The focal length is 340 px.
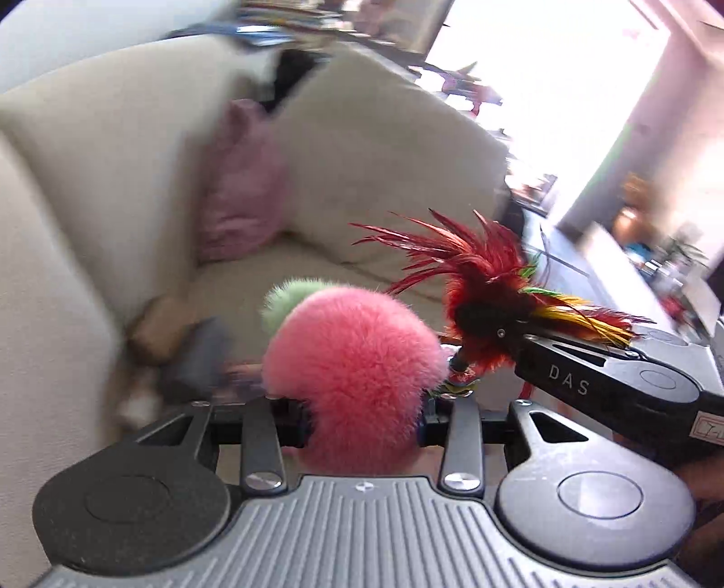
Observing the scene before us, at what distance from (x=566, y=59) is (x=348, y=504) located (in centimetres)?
305.5

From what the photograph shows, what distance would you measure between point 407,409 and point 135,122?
33.2cm

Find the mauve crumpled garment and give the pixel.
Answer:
(240, 199)

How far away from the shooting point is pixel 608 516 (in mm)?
41

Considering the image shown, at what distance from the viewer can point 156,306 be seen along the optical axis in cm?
29.6

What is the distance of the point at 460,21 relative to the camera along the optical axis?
5.697 ft

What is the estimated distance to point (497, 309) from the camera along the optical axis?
15.2 cm

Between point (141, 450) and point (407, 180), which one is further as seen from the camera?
point (407, 180)

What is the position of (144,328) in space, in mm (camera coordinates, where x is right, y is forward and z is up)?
(-205, 266, -22)

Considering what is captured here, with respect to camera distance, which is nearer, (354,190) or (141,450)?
(141,450)

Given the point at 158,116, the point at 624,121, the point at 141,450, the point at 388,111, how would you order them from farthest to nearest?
the point at 624,121
the point at 388,111
the point at 158,116
the point at 141,450

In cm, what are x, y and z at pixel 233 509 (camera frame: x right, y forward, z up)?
(-2.4, 5.0, -3.8)

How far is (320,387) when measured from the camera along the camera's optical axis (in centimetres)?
10.2

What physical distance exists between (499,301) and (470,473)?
0.104m

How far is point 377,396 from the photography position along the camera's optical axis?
10.0cm

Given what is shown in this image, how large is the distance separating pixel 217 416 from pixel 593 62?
10.405ft

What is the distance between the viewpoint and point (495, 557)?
4.0 cm

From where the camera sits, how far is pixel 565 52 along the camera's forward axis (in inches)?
68.02
